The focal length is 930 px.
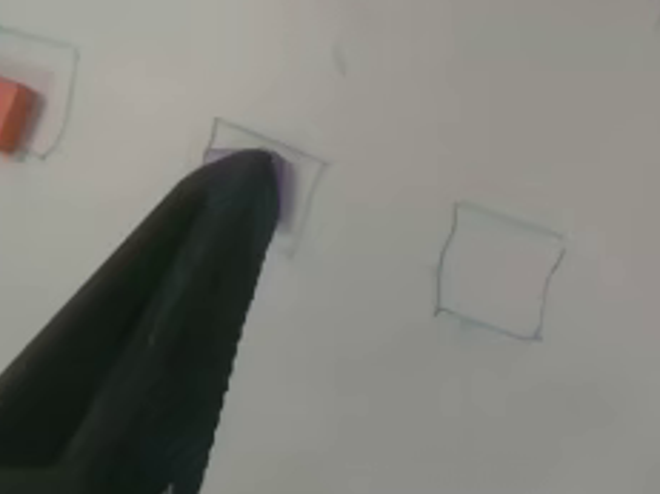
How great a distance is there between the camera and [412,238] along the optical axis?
405mm

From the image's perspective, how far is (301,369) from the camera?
16.12 inches

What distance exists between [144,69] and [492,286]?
0.179 metres

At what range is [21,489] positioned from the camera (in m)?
0.090

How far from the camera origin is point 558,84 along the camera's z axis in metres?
0.399

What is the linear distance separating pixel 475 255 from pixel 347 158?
0.070 m

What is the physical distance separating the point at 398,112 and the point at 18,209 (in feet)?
0.549

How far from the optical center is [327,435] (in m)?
0.405

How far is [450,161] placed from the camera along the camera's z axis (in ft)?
1.328

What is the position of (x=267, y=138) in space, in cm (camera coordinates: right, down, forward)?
(-2.5, -4.7, 41.9)

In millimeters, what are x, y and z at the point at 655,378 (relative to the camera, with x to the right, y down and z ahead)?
(139, 57, 382)

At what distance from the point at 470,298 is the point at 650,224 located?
0.085 m

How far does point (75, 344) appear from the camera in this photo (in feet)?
0.345

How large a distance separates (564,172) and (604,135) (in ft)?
0.080

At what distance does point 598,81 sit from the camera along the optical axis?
1.298 ft

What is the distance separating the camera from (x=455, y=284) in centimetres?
40.0

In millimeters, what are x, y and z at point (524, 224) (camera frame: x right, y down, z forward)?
(85, -10, 397)
